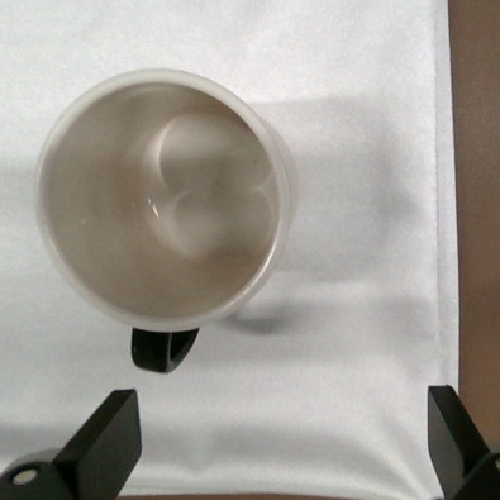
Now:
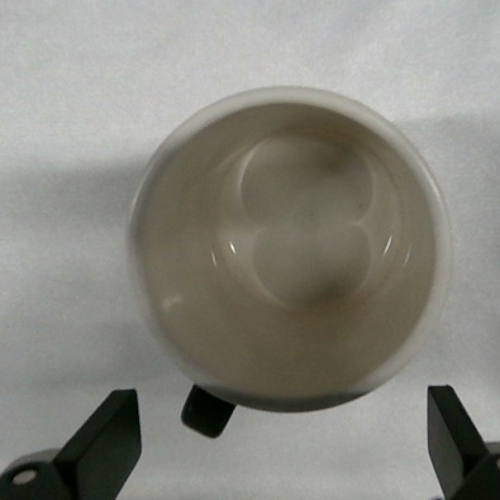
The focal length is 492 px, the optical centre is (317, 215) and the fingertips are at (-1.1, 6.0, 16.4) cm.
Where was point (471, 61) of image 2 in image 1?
[351, 43]
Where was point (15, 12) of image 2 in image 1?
out of view
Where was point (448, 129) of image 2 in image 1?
[334, 103]
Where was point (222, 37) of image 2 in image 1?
[139, 22]
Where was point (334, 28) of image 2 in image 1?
[236, 15]
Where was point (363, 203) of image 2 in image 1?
[262, 170]
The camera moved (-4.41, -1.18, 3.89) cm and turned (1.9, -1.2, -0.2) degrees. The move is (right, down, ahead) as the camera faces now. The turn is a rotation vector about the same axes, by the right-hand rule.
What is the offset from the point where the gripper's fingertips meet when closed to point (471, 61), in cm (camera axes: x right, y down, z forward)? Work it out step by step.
Match in image 1: (351, 43)
Lens distortion: small
Corrected for the turn = (351, 43) rotated by (-1.9, 1.2, 0.2) degrees = (362, 61)
Disparity in x = 362 - 471 = -109 px
Pixels from centre = 362 - 317 = 45 px
Depth = (focal length * move right - pixels from centre * move ahead) / disparity = (492 * (-4.41) - 45 * 3.89) / (-109) = (-2169.72 - 175.05) / (-109) = -2344.77 / (-109) = 21.5 cm
Right of the camera = (x - centre x) * depth / focal length = (471 - 317) * 21.5 / 492 = 6.7 cm
Down from the camera = (y - centre y) * depth / focal length = (61 - 215) * 21.5 / 492 = -6.7 cm
From the fingertips = (right, down, depth) - fingertips = (6.7, -6.7, 21.5) - (-1.1, 6.0, 16.4) = (7.8, -12.7, 5.1) cm
Between the fingers? no
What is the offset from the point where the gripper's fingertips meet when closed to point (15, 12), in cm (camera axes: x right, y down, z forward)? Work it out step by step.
Match in image 1: out of view, so can't triangulate
Depth: about 22.6 cm
Right of the camera: about -14.0 cm
Down from the camera: about -9.5 cm
From the fingertips = (right, down, depth) - fingertips = (-14.0, -9.5, 22.6) - (-1.1, 6.0, 16.4) = (-12.9, -15.5, 6.2) cm
Between the fingers? no
